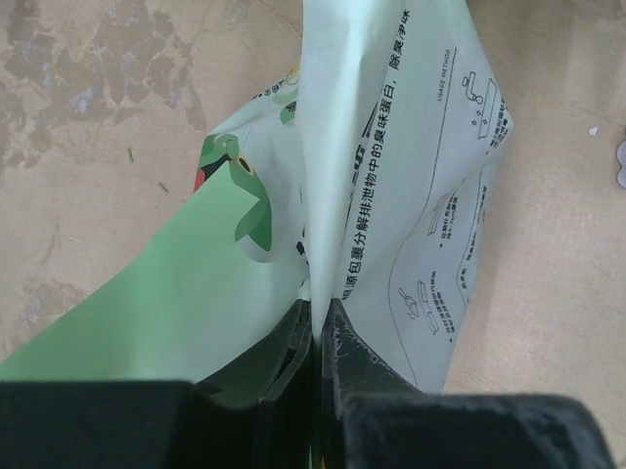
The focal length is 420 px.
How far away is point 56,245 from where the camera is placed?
1.088 feet

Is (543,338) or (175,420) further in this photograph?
(543,338)

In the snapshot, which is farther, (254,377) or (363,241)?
(363,241)

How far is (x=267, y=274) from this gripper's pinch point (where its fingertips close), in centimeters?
2.3

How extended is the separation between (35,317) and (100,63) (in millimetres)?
199

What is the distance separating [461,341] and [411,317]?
13.5cm

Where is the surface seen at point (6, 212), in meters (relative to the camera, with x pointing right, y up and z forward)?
(-0.235, 0.017, 0.337)

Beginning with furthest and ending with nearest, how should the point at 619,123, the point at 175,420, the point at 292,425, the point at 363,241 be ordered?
1. the point at 619,123
2. the point at 363,241
3. the point at 292,425
4. the point at 175,420

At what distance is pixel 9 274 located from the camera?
0.339 meters

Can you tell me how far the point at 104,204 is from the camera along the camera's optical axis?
1.063ft

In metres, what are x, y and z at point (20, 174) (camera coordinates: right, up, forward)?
(-0.222, 0.046, 0.334)

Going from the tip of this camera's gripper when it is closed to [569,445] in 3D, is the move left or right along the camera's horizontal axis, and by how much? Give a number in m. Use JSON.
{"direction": "right", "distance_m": 0.016}

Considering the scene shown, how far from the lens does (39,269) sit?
335 millimetres

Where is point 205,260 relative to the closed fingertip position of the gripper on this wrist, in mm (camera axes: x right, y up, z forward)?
(-40, 17, 2)

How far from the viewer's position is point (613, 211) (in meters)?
0.268

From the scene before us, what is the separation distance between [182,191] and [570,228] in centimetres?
27.4

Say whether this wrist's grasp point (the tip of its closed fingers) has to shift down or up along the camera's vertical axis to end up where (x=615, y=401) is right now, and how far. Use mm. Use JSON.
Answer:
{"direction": "down", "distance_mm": 89}

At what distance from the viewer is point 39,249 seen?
1.096 ft

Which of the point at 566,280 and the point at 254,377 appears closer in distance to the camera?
the point at 254,377

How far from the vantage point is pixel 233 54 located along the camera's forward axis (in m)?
0.304

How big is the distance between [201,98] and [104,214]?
0.114 m

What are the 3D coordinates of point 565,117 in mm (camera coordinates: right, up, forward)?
(170, 79, 271)

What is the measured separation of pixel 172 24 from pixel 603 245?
34.0cm

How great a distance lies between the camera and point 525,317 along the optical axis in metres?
0.280

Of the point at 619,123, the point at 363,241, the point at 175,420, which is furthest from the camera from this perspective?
the point at 619,123

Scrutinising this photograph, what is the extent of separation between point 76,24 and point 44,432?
369mm

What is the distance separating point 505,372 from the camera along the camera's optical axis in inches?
11.17
